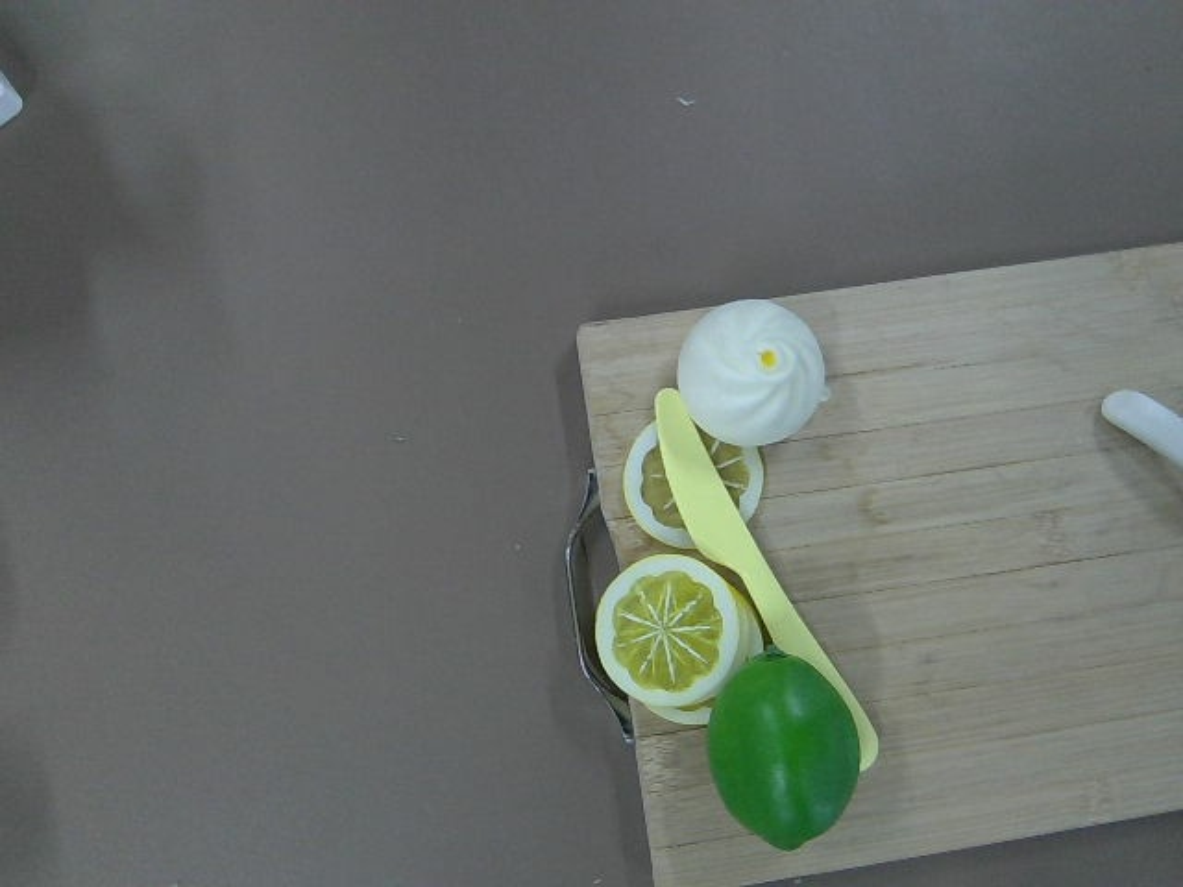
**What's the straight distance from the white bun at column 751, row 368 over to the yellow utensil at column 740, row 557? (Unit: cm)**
Best guess: 7.8 cm.

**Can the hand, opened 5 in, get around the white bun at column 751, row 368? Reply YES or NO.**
YES

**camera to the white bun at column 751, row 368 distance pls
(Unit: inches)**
Depth: 13.0 in.

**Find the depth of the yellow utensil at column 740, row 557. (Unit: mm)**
Maybe 351 mm.

